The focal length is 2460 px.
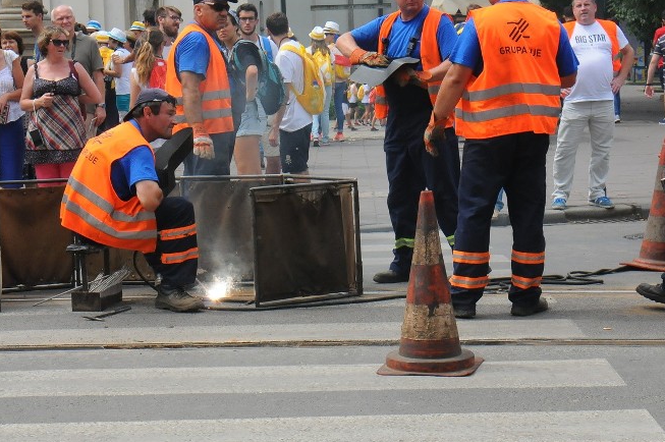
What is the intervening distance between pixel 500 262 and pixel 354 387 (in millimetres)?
7449

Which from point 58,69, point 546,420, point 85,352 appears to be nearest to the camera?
point 546,420

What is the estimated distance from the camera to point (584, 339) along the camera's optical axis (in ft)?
42.4

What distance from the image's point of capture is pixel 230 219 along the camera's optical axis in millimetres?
16432

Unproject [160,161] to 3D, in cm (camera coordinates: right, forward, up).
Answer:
(-106, 1509, 37)

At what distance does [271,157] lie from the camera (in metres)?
27.8

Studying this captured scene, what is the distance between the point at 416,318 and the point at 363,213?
13000mm

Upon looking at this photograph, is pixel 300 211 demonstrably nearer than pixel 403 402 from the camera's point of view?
No

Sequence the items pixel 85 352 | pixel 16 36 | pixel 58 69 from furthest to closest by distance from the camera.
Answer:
pixel 16 36, pixel 58 69, pixel 85 352

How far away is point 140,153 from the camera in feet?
47.8

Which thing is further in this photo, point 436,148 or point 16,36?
point 16,36

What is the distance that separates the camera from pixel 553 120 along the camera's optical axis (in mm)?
14080

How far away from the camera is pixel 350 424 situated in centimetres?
1024

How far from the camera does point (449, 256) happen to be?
1926 centimetres

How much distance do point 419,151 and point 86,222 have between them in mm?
2365

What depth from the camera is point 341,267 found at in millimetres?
15443

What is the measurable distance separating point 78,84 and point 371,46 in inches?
157

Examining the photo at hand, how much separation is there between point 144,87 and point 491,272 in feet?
18.9

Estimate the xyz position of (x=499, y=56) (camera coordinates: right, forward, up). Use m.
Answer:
(0.93, 13.74, 0.92)

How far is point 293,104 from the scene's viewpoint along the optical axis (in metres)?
26.3

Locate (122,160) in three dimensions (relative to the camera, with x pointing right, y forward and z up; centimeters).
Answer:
(-125, 1470, 36)

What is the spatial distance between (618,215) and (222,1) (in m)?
6.90

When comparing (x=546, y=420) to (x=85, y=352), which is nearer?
(x=546, y=420)
